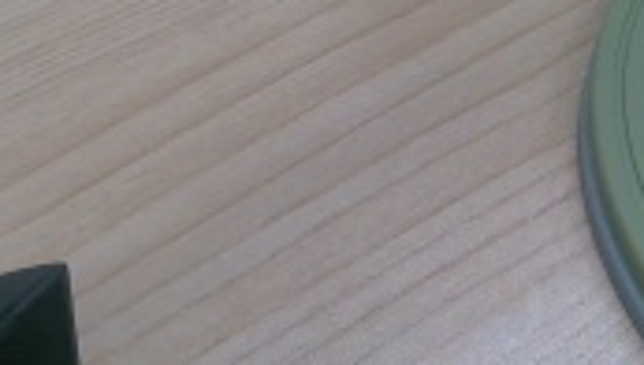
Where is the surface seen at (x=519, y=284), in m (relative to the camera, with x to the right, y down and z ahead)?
(0.033, 0.017, 0.132)

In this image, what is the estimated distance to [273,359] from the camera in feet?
0.423

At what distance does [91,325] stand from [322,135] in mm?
54

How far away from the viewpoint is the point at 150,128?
0.160 m

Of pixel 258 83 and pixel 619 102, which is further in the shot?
pixel 258 83

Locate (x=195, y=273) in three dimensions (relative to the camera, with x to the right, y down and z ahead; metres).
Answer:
(-0.022, 0.016, 0.140)

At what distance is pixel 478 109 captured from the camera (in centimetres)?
15.4

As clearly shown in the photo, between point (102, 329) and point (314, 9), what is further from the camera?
point (314, 9)

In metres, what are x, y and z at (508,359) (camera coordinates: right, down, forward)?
(0.029, 0.028, 0.125)

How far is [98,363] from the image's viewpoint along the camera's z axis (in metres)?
0.132

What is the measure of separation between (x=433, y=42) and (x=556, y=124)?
0.031 metres

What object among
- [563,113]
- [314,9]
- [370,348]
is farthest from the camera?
[314,9]

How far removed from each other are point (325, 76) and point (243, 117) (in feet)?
0.060

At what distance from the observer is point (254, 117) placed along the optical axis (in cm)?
15.9

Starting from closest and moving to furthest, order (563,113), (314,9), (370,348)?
(370,348), (563,113), (314,9)

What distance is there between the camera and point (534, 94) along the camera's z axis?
15.5 cm

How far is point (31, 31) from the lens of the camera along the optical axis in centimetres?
18.0

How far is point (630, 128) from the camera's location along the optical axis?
0.135 meters

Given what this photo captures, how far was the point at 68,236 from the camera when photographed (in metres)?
0.147

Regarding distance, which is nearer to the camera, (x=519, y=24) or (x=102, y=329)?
(x=102, y=329)

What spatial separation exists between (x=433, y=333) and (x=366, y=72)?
0.191 feet

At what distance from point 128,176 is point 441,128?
59 mm
